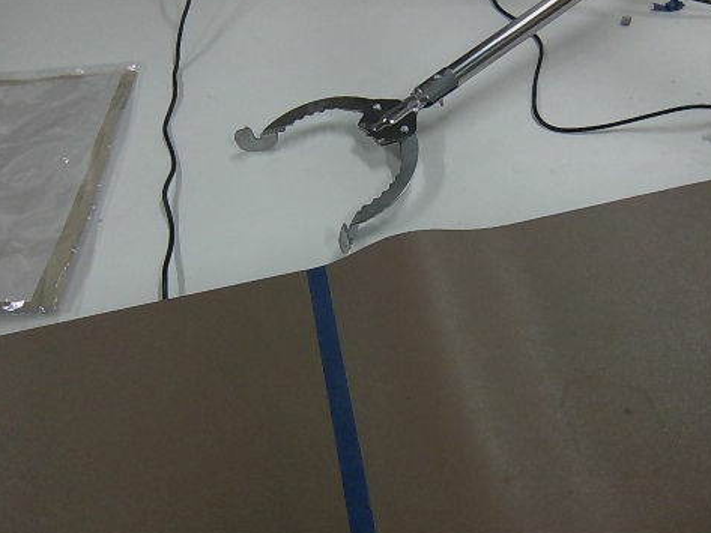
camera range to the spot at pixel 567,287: 33.7 cm.
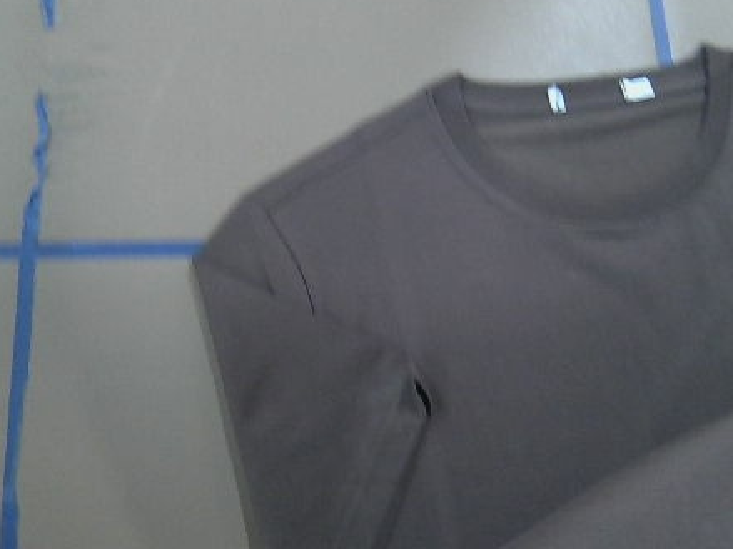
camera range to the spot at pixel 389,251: 47.0 cm.
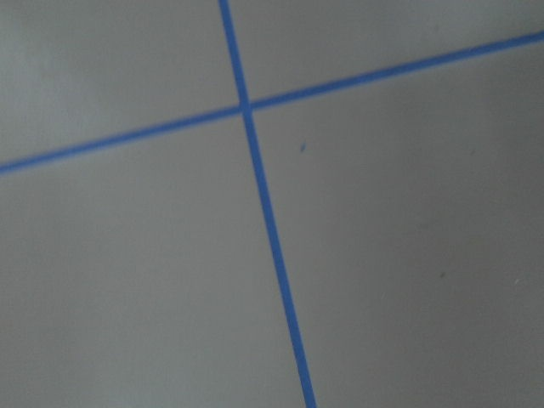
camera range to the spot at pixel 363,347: 38.6 cm.
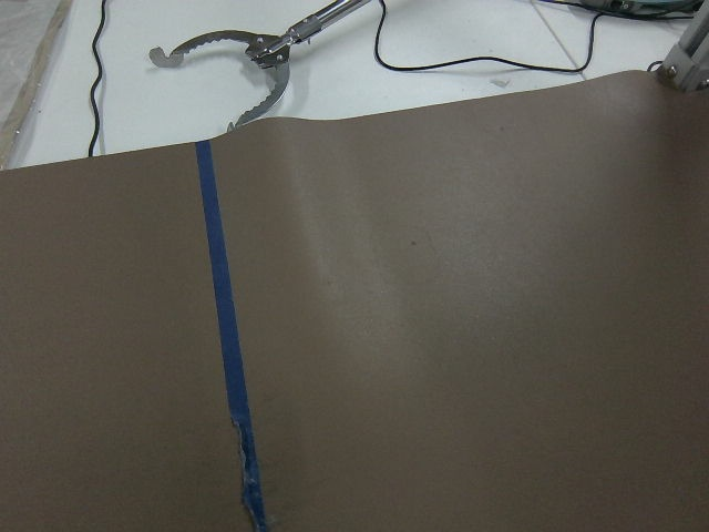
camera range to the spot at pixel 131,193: 34.1 cm.
